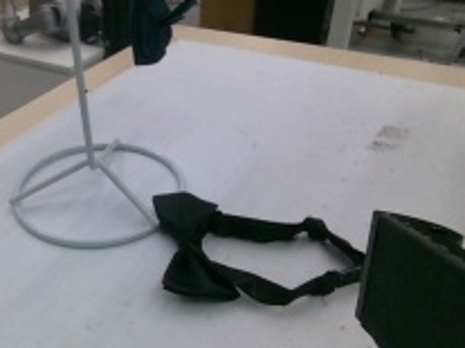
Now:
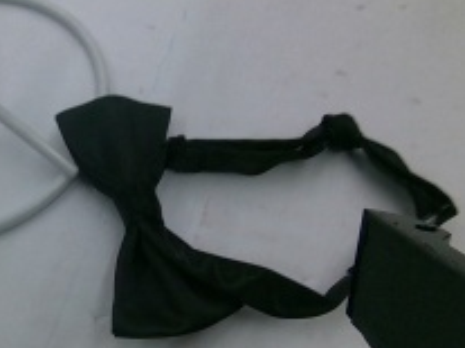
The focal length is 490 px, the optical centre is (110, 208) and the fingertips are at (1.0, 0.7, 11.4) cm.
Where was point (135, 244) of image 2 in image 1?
[183, 252]
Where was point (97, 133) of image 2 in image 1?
[173, 207]
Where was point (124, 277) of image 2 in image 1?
[174, 263]
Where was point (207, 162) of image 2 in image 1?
[234, 230]
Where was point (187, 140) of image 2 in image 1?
[222, 214]
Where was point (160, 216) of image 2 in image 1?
[200, 246]
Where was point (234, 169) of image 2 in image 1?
[250, 237]
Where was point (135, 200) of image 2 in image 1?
[187, 234]
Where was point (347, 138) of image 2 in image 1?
[319, 231]
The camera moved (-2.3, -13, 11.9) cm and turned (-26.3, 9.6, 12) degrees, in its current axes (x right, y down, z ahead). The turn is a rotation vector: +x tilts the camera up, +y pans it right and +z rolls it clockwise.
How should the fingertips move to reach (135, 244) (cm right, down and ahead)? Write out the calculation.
Same point in image 1: (183, 252)
Lens distortion: small
With the camera's turn undone = (183, 252) rotated by (26.3, -9.6, -12) degrees = (85, 12)
Parallax in y = 12 - 244 = -232 px
Pixels from centre = 12 - 208 = -196 px
Depth = (focal length × move down - pixels from centre × move ahead) / parallax = (490 × (-13) - (-196) × 11.9) / (-232) = (-6370 - (-2332.4)) / (-232) = -4037.6 / (-232) = 17.4 cm
Right of the camera = (x - centre x) × depth / focal length = (135 - 110) × 17.4 / 490 = 0.9 cm
Down from the camera = (y - centre y) × depth / focal length = (244 - 208) × 17.4 / 490 = 1.3 cm
Offset = (right, down, depth) - fingertips = (0.9, 1.3, 17.4) - (1.0, 0.7, 11.4) = (-0.1, 0.6, 6.0) cm
Would the fingertips close on that exact spot? no
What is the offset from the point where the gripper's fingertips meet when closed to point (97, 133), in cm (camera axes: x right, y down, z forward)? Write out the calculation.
Same point in image 1: (173, 207)
Lens distortion: small
With the camera's turn undone = (173, 207) rotated by (26.3, -9.6, -12) degrees = (65, -39)
Parallax in y = -39 - 133 = -172 px
Pixels from centre = -39 - 208 = -247 px
Depth = (focal length × move down - pixels from centre × move ahead) / parallax = (490 × (-13) - (-247) × 11.9) / (-172) = (-6370 - (-2939.3)) / (-172) = -3430.7 / (-172) = 19.9 cm
Right of the camera = (x - centre x) × depth / focal length = (97 - 110) × 19.9 / 490 = -0.5 cm
Down from the camera = (y - centre y) × depth / focal length = (133 - 208) × 19.9 / 490 = -3.0 cm
Offset = (right, down, depth) - fingertips = (-0.5, -3.0, 19.9) - (1.0, 0.7, 11.4) = (-1.5, -3.7, 8.5) cm
Would the fingertips close on that exact spot? no
